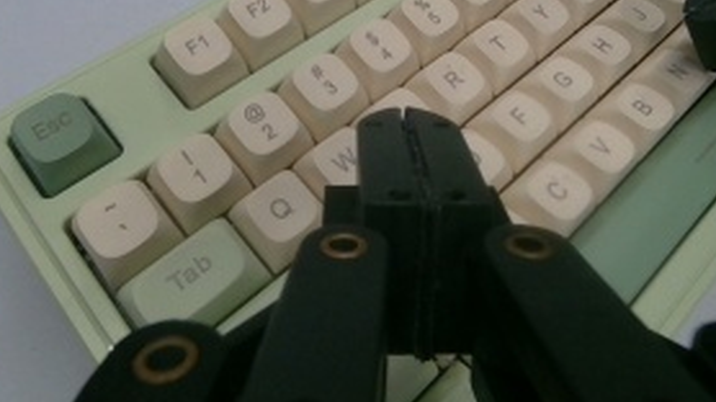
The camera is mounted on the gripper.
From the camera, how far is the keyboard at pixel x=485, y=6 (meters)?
0.159 meters from the camera.
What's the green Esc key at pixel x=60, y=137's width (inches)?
It's about 0.7 inches across.
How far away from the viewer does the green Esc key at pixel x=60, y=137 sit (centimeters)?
About 12.3 centimeters from the camera.
